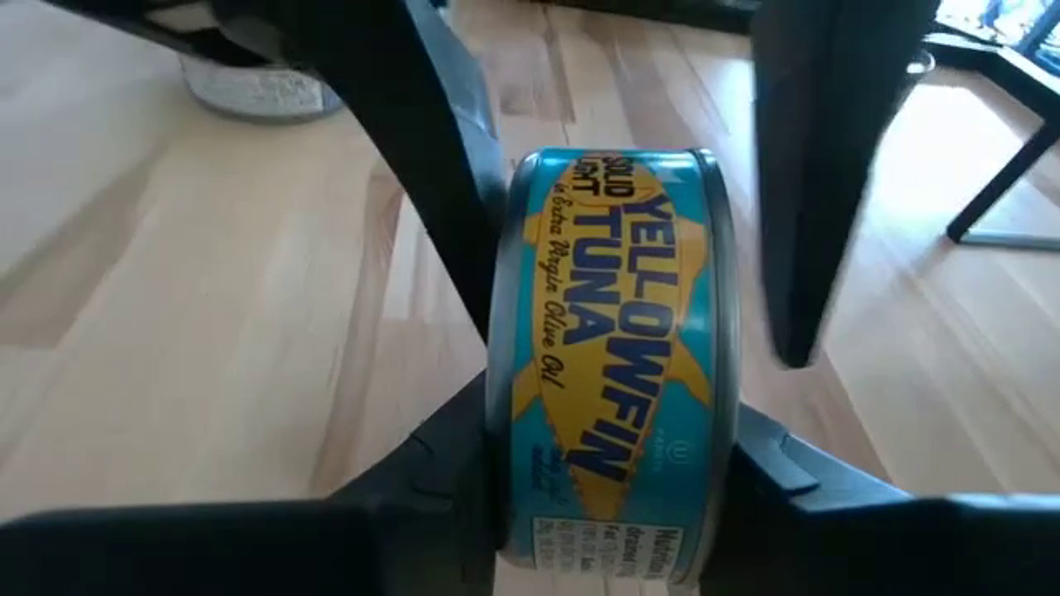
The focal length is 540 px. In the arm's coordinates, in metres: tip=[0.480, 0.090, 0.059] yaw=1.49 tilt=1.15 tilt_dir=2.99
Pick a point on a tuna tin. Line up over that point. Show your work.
Tuna tin: pixel (611, 358)
Spot straight below the gripper: (594, 391)
Error right in the image: about -0.006 m (measured parallel to the ground, though from here the point appears right of the landing spot)
Error up in the image: about -0.020 m (measured parallel to the ground, though from here the point appears above the landing spot)
Image right, in the arm's axes = (cos(yaw), sin(yaw)) = (cos(1.49), sin(1.49)) = (0.081, 0.997)
Image up, in the arm's axes = (-sin(yaw), cos(yaw)) = (-0.997, 0.081)
Move = error right * image right + error up * image up = -0.006 * (0.081, 0.997) + (-0.020) * (-0.997, 0.081) = (0.019, -0.008) m
Goal = tip + move = (0.480, 0.090) + (0.019, -0.008) = (0.499, 0.082) m
Distance to move = sqrt(0.019^2 + (-0.008)^2) = 0.021 m
Lined up before the move (within 0.02 m)? 0.021 >= 0.02, so no
